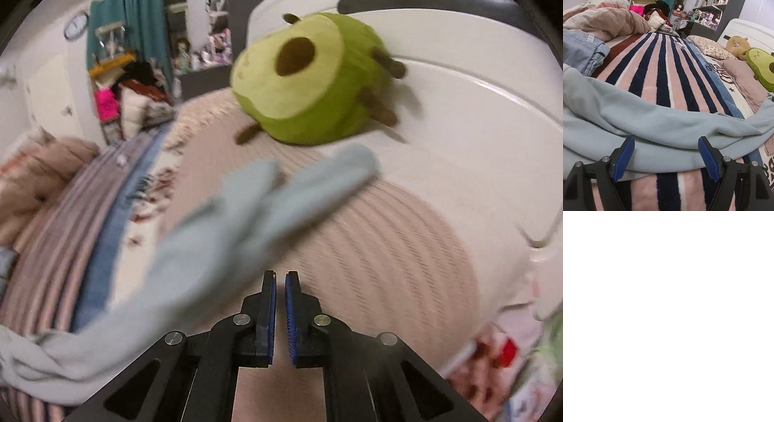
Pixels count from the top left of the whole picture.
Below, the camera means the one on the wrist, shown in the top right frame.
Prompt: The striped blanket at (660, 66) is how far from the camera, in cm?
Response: I'd estimate 37.1 cm.

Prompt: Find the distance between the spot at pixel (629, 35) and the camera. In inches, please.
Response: Maybe 25.6 in.

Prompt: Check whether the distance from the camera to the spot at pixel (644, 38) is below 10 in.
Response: nope

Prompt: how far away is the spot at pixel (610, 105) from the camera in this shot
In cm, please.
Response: Approximately 14.5 cm.

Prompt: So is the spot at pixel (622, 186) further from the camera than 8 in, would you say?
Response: nope

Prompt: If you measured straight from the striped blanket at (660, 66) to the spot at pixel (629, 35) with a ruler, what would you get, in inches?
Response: The distance is about 22.1 in.

